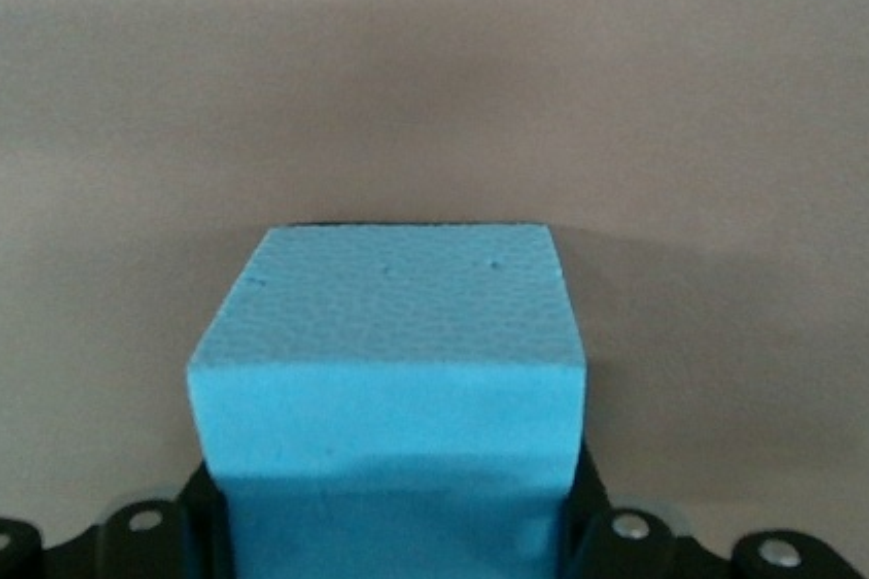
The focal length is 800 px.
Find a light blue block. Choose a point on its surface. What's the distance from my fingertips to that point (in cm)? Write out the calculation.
Where the fingertips would meet: at (407, 475), depth ≈ 16.4 cm
Light blue block: at (390, 371), depth ≈ 11.1 cm
Ahead = object depth - fingertip depth = 11.1 - 16.4 = -5.3 cm
Right of the fingertips ≈ 0.1 cm
Down from the fingertips ≈ -3.5 cm
Total distance = √(ahead² + right² + down²) = √((-5.3)² + 0.1² + (-3.5)²) = 6.4 cm
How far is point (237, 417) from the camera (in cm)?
11.4
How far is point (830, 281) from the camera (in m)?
0.169
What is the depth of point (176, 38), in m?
0.156
